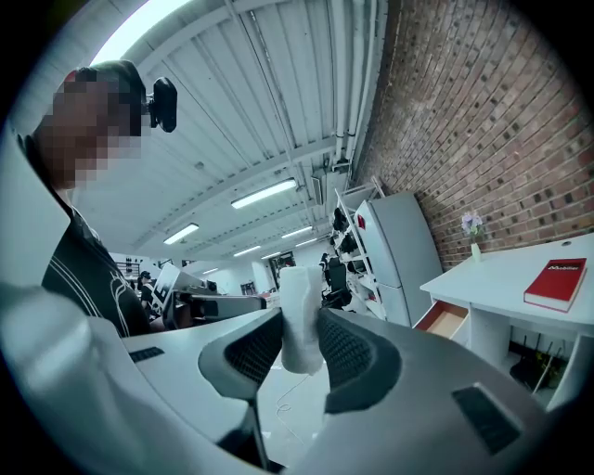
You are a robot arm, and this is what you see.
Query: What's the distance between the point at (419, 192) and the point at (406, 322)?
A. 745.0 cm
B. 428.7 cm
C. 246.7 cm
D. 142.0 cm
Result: D
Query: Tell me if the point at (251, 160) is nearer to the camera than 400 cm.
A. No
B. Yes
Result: B
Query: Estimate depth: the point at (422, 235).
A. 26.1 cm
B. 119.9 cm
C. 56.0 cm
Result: B
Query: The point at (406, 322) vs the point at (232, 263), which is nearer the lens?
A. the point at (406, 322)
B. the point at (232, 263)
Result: A
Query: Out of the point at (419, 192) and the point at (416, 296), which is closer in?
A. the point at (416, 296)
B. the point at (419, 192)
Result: A
